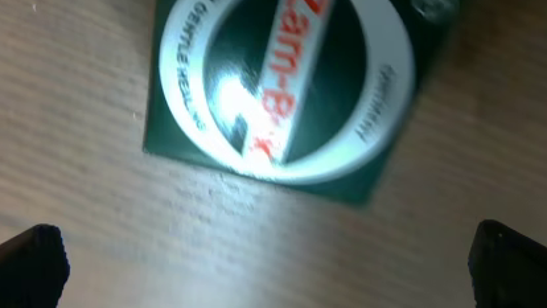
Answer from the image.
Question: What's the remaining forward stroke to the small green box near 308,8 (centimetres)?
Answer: Approx. 1.6 centimetres.

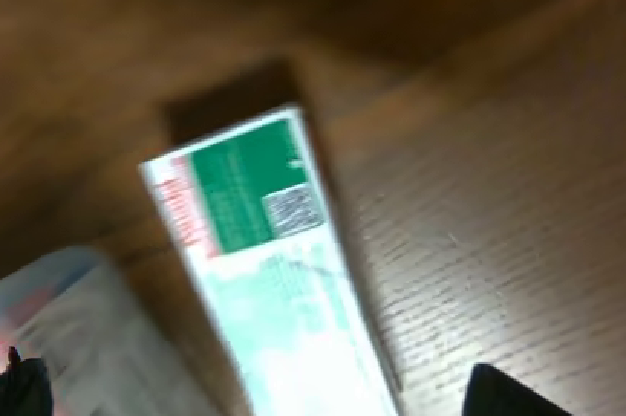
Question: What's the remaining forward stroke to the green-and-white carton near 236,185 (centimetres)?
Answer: Approx. 8.0 centimetres.

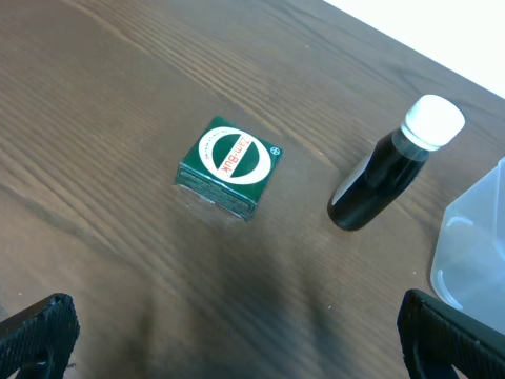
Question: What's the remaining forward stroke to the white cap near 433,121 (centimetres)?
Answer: Approx. 12.9 centimetres.

